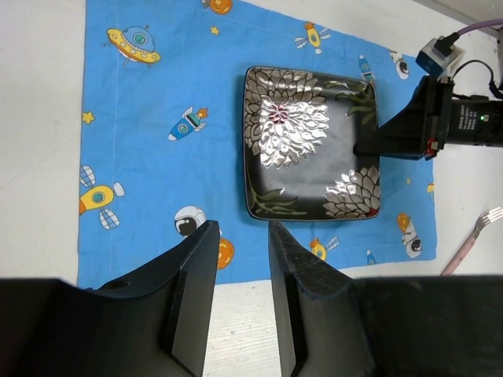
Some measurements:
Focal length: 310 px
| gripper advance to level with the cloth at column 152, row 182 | 13.4 cm |
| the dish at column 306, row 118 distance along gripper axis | 24.9 cm |
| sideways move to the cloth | left 10.1 cm |
